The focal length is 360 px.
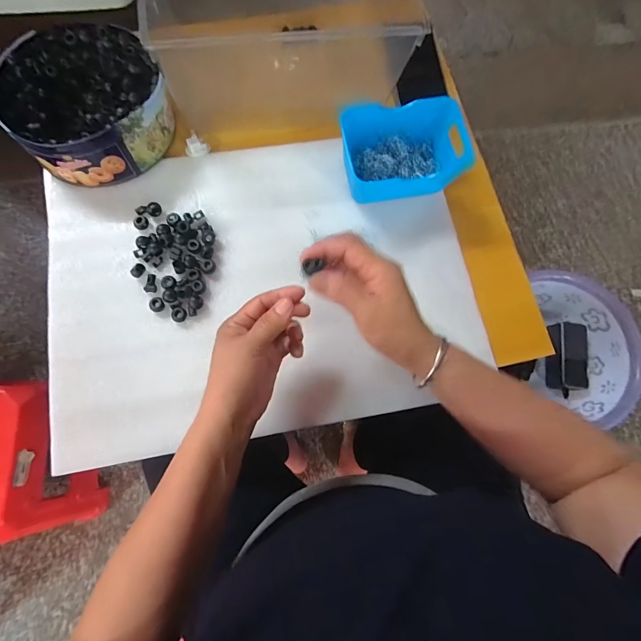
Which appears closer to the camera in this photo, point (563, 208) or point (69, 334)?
point (69, 334)

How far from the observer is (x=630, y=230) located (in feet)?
3.646

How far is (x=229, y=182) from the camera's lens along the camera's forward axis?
46.8 centimetres

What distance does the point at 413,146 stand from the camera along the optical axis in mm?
500

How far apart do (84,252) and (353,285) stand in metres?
0.345

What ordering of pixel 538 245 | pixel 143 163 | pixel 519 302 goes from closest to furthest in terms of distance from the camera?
pixel 143 163
pixel 519 302
pixel 538 245

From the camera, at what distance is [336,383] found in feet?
1.428

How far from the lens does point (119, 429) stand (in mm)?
380

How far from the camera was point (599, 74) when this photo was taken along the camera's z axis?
1.178 metres

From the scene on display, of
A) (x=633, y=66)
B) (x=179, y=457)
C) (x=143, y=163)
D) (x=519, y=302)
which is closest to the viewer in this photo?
(x=179, y=457)

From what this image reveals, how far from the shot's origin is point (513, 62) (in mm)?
1239

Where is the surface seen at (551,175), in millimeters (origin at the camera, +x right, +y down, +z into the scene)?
(690, -436, 1144)

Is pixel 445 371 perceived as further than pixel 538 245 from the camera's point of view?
No

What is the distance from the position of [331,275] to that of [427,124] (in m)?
0.312

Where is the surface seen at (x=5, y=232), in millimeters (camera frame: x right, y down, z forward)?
(-897, -249, 964)

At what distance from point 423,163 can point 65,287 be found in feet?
1.579

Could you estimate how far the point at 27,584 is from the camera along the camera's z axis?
29.88 inches

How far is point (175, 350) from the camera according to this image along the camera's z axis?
0.416 m

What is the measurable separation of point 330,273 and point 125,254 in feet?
0.942

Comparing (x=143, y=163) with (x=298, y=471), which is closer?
(x=143, y=163)

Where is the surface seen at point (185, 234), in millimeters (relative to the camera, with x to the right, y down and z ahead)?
(-169, -106, 437)

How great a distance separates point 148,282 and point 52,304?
0.357 feet

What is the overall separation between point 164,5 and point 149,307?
952 millimetres
